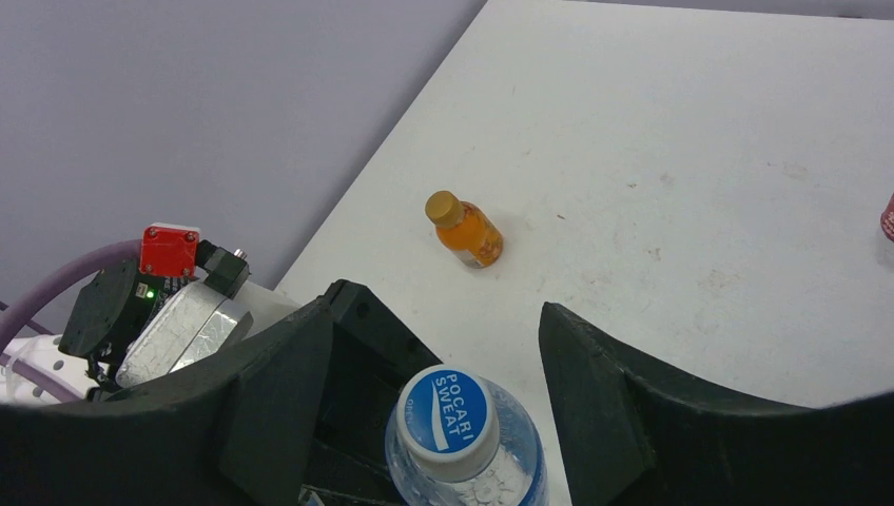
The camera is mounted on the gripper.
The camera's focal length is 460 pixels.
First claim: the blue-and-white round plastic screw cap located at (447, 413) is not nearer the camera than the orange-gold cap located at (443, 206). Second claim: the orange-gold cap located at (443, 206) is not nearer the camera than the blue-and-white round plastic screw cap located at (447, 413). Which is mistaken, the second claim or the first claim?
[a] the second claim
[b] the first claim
b
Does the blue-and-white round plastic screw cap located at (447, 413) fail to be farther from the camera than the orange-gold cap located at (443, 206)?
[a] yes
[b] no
a
